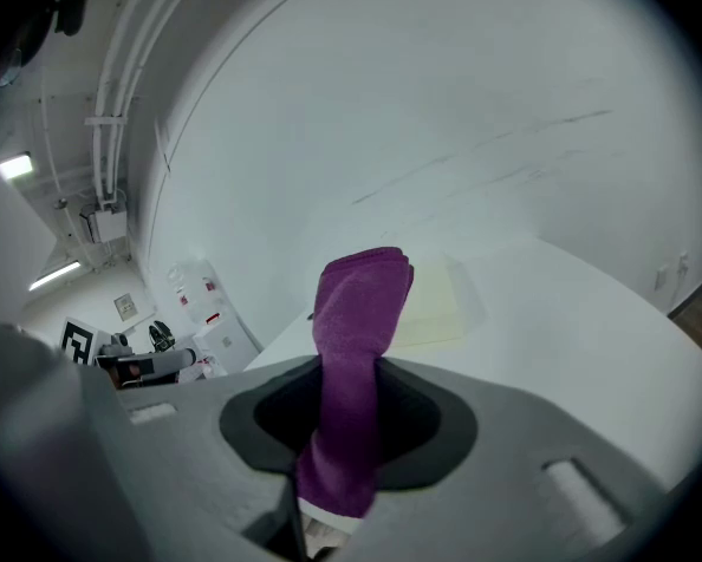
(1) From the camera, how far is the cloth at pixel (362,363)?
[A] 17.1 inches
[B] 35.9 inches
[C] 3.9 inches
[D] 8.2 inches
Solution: C
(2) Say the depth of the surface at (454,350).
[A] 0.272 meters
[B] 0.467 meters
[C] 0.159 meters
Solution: A
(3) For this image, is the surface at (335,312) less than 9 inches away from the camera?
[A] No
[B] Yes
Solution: B
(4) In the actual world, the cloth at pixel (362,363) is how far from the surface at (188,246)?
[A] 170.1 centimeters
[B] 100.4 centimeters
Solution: A
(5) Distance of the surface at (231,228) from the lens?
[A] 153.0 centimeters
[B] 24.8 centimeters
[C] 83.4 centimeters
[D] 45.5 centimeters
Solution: C
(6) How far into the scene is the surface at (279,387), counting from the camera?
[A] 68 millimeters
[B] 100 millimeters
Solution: A
